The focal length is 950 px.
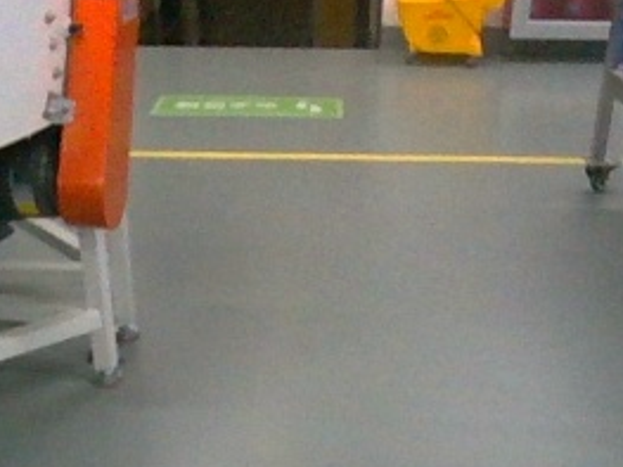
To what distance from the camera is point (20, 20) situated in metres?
1.566

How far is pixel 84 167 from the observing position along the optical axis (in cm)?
167.8

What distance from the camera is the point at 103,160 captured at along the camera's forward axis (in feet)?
5.514

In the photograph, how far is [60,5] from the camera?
5.506ft

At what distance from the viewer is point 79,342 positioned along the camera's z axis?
2.199m
